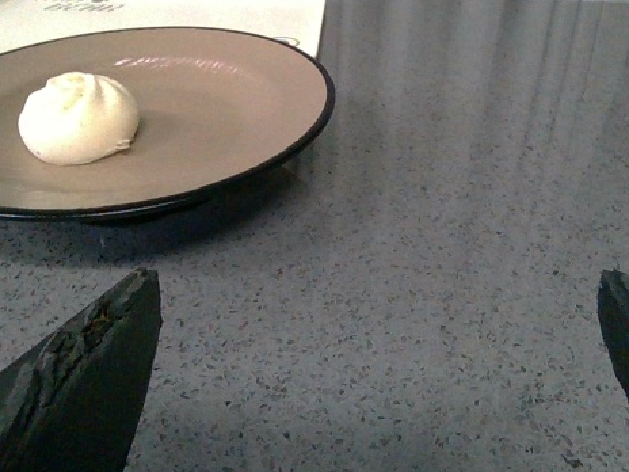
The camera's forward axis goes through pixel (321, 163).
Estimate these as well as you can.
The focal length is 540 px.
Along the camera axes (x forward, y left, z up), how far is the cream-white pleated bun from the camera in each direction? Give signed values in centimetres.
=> 26.2, 11.9, 2.2
